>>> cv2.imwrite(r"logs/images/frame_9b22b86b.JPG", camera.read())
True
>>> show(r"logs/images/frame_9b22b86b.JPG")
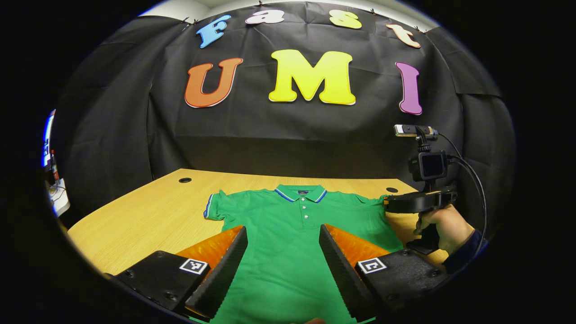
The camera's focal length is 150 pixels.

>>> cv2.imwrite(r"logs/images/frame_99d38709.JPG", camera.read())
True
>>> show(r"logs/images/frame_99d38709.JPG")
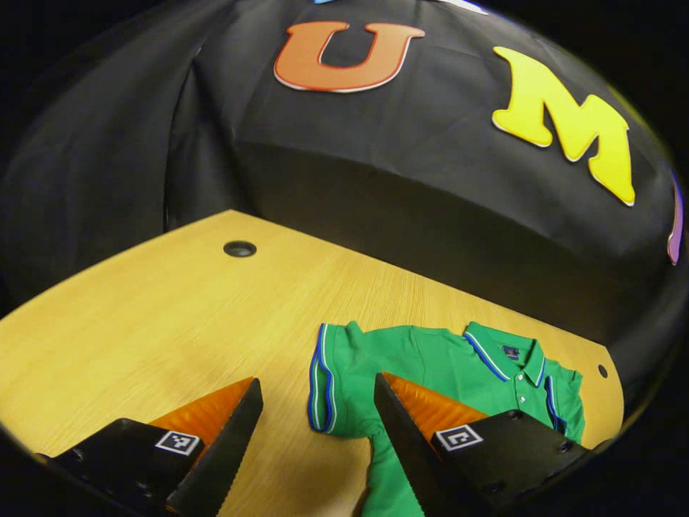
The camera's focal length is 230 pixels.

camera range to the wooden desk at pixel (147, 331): 165 millimetres
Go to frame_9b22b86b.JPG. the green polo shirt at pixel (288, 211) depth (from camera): 345 millimetres
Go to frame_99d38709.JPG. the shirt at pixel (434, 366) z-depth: 223 millimetres
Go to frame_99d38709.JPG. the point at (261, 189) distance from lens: 409 millimetres
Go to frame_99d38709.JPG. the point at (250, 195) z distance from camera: 422 millimetres
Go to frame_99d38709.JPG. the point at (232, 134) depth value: 357 millimetres
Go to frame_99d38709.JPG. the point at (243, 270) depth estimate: 301 millimetres
